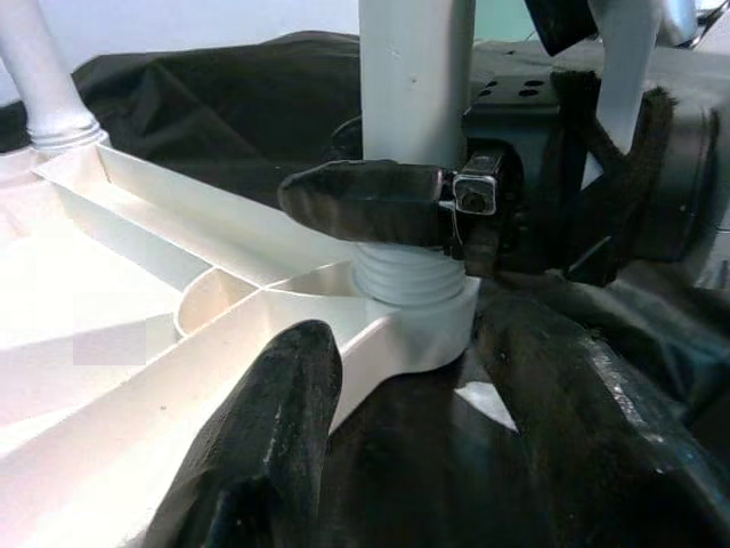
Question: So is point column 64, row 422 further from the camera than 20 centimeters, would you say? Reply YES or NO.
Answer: NO.

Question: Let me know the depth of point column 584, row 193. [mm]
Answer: 118 millimeters.

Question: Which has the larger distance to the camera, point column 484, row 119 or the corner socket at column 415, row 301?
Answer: The corner socket at column 415, row 301.

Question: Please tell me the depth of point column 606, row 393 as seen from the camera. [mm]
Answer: 63 millimeters.

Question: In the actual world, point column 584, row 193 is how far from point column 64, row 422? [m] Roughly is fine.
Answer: 0.16 meters.

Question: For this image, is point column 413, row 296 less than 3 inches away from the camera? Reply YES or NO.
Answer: NO.

